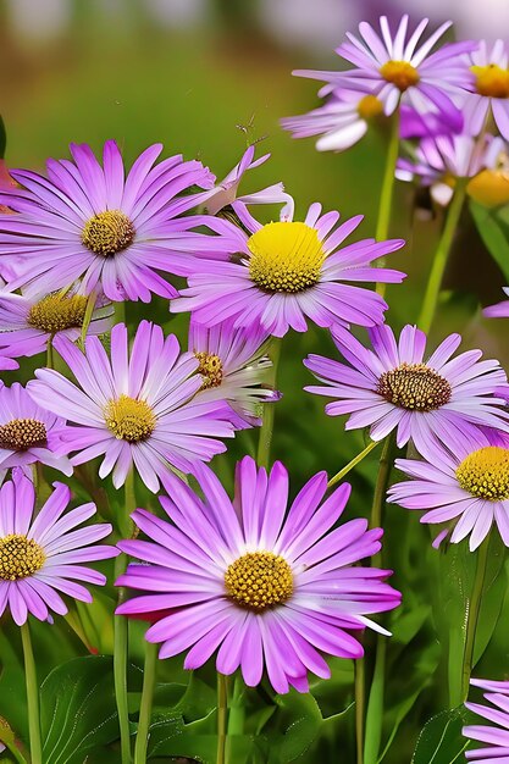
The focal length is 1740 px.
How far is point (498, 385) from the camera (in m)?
0.29
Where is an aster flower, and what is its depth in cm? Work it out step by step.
Location: (256, 576)
Edges: (120, 547), (398, 601)
Size in pixels = √((398 - 120)² + (601 - 547)²) = 283 px
Physical size ≈ 4.2 cm
Depth = focal length × physical size / size in pixels = 1740 × 4.2 / 283 = 25.8 cm
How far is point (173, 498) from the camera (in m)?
0.27
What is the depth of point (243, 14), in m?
0.33
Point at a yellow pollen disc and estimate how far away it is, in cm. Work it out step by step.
Location: (286, 258)
Edges: (249, 260), (324, 253)
Size in pixels = √((324 - 249)² + (260 - 253)²) = 75 px
Physical size ≈ 1.2 cm
Depth = focal length × physical size / size in pixels = 1740 × 1.2 / 75 = 27.8 cm
